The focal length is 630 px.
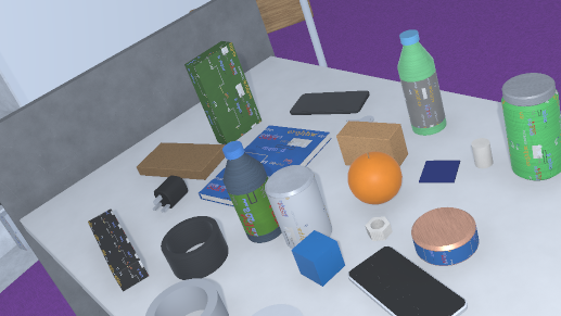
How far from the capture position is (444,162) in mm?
1006

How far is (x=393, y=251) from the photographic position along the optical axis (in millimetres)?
870

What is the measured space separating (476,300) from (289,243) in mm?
288

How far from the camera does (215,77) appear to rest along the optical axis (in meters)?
1.21

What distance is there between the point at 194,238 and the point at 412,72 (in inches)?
17.54

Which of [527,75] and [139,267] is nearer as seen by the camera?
[527,75]

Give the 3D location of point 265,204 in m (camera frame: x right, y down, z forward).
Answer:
(-0.023, 0.070, 0.955)

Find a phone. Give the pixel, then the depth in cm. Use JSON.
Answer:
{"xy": [330, 103], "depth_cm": 127.0}

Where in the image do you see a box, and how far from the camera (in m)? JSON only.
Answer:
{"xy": [182, 161], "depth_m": 1.234}

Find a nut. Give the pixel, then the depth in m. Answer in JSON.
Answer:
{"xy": [379, 228], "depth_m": 0.930}

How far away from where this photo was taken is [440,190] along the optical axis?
37.69 inches

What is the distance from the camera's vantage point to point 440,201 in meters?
0.94

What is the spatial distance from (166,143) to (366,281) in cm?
62.3

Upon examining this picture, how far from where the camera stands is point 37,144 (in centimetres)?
127.5

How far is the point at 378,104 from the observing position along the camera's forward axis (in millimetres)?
1225

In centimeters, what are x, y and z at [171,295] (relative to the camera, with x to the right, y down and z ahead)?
(-15.0, 19.1, 88.4)

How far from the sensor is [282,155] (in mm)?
1151

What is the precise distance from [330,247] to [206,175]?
0.40m
